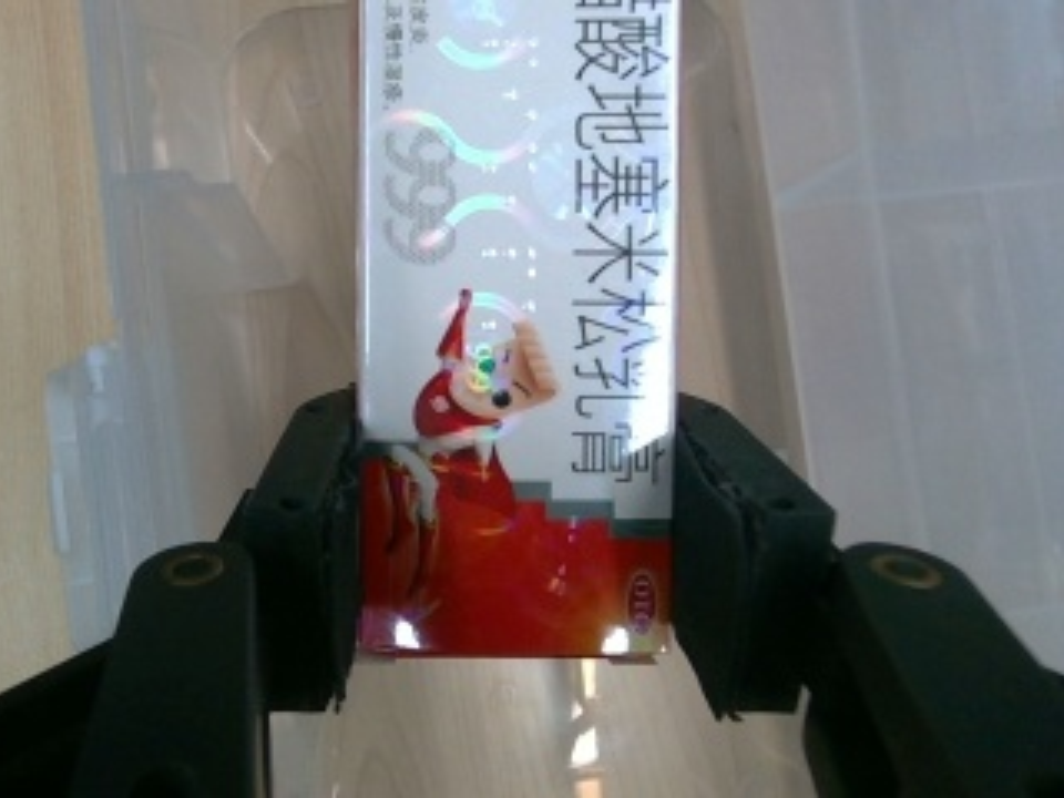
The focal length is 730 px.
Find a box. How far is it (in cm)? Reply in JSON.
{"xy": [520, 121], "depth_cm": 9.0}
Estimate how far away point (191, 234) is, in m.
0.23
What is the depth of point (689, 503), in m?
0.09
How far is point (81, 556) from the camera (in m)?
0.23
